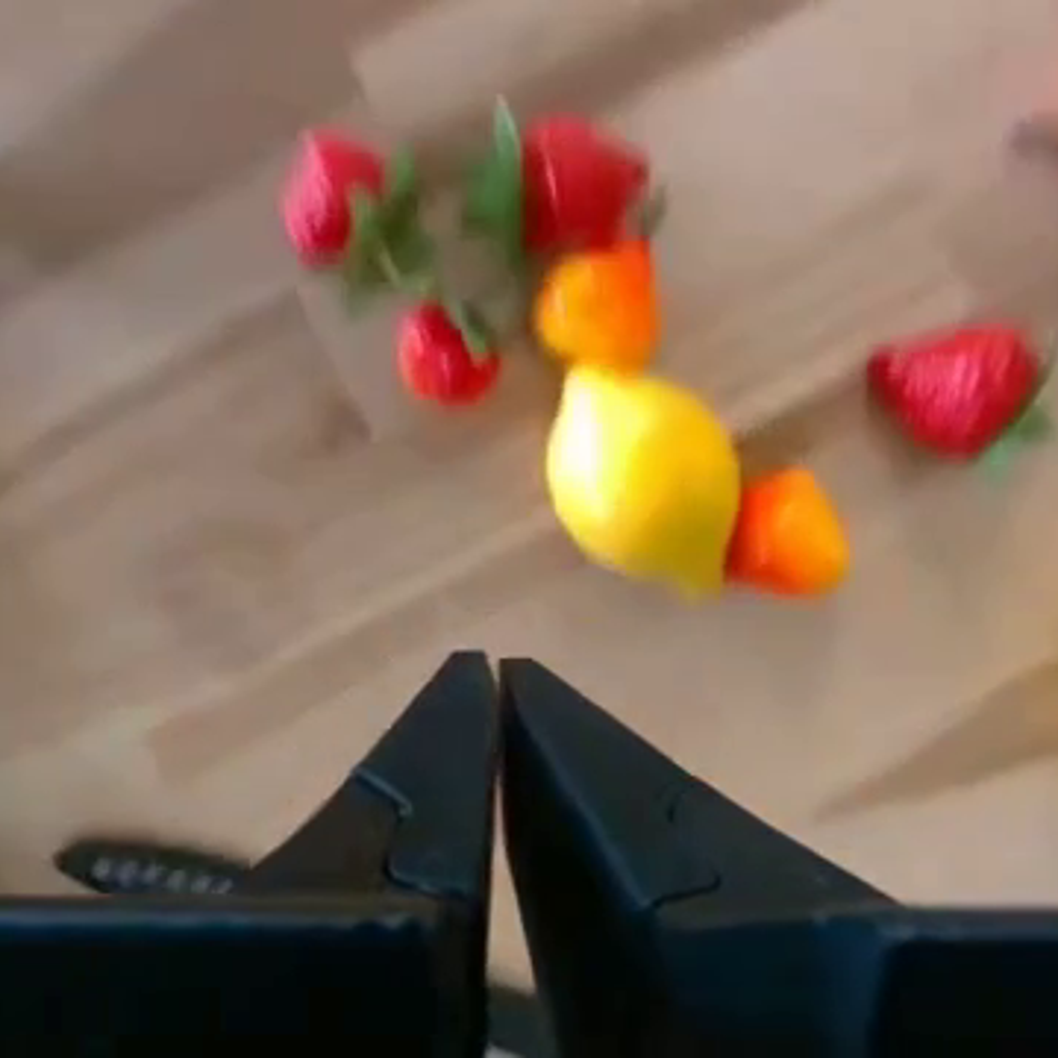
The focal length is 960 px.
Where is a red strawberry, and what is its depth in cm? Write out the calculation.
Location: (956, 380)
Opposite edges: (926, 335), (1001, 433)
Apparent span = sqrt((1001 - 926)^2 + (433 - 335)^2) = 123 px
Physical span: about 3.0 cm
Depth = focal length * physical span / apparent span = 960 * 3.0 / 123 = 23.4 cm
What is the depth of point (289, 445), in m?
0.26
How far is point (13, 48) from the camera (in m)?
0.24
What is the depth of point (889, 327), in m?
0.24
